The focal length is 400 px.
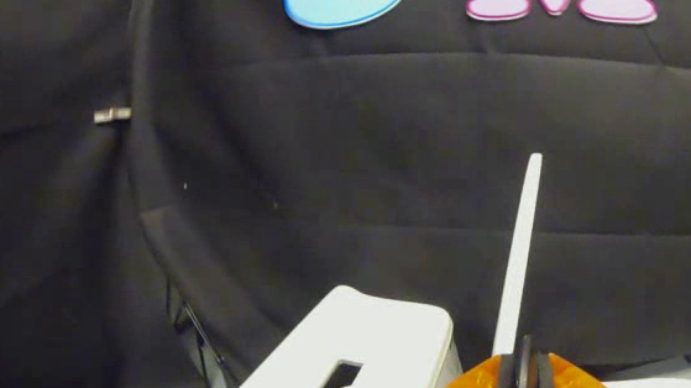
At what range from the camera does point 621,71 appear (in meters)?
0.544

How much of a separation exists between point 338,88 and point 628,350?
0.936 metres

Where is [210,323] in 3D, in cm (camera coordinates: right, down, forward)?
(-43.8, 40.9, 110.9)

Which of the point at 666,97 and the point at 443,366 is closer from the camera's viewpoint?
the point at 443,366

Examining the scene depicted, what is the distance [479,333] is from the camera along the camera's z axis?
0.829 metres

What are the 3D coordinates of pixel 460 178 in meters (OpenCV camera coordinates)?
(0.210, -0.033, 0.722)

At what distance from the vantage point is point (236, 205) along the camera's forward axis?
3.217ft

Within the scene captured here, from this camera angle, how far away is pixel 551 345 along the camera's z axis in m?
0.772

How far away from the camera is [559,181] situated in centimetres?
64.6

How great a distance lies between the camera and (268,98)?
845mm

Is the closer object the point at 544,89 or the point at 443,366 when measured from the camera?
the point at 443,366

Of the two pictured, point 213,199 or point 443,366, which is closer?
point 443,366

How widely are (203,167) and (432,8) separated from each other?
2.202 ft

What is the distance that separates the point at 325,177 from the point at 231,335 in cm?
66.5

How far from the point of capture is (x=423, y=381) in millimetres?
361

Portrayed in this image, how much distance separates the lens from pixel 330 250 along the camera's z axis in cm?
90.2

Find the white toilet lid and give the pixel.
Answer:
(521, 253)

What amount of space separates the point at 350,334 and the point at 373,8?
0.632m

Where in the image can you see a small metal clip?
(111, 115)
